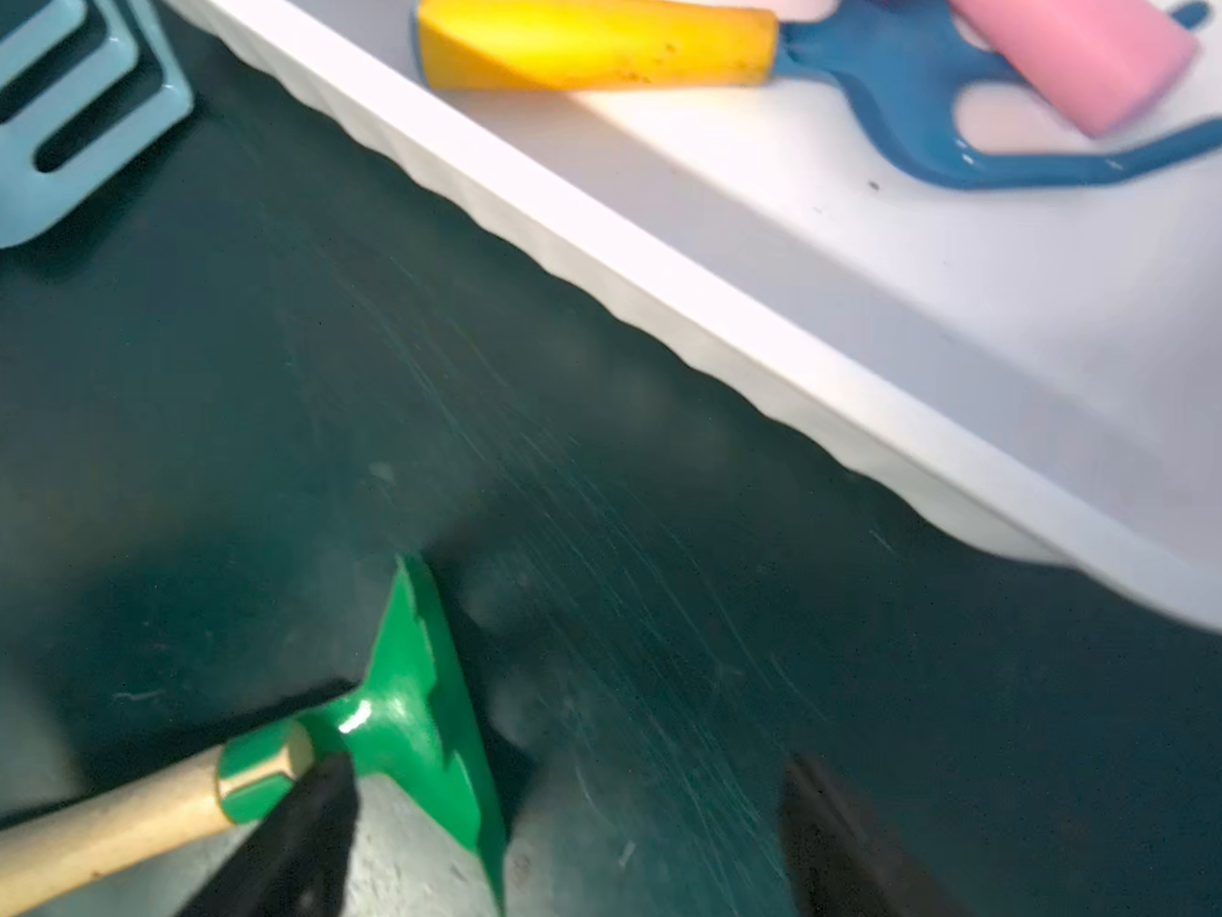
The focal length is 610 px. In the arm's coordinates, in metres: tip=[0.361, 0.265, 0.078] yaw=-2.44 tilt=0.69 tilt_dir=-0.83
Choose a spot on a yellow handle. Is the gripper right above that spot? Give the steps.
Yellow handle: pixel (626, 39)
Going straight down, the gripper lands at: (560, 735)
Error right in the image ≈ 0.017 m
Error up in the image ≈ 0.175 m
Image right, in the arm's axes = (cos(yaw), sin(yaw)) = (cos(-2.44), sin(-2.44)) = (-0.764, -0.645)
Image up, in the arm's axes = (-sin(yaw), cos(yaw)) = (0.645, -0.764)
Move = error right × image right + error up × image up = 0.017 × (-0.764, -0.645) + 0.175 × (0.645, -0.764) = (0.100, -0.145) m
Target = tip + move = (0.361, 0.265) + (0.100, -0.145) = (0.461, 0.120) m
Distance to move = √(0.100² + (-0.145)²) = 0.176 m
Lined up (within 0.02 m)? 0.176 ≥ 0.02, so no
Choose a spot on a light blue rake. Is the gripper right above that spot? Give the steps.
Light blue rake: pixel (31, 134)
Going straight down, the gripper lands at: (560, 735)
Error right in the image ≈ -0.171 m
Error up in the image ≈ 0.165 m
Image right, in the arm's axes = (cos(yaw), sin(yaw)) = (cos(-2.44), sin(-2.44)) = (-0.764, -0.645)
Image up, in the arm's axes = (-sin(yaw), cos(yaw)) = (0.645, -0.764)
Move = error right × image right + error up × image up = -0.171 × (-0.764, -0.645) + 0.165 × (0.645, -0.764) = (0.237, -0.016) m
Target = tip + move = (0.361, 0.265) + (0.237, -0.016) = (0.598, 0.249) m
Distance to move = √(0.237² + (-0.016)²) = 0.238 m
Lined up (within 0.02 m)? 0.238 ≥ 0.02, so no
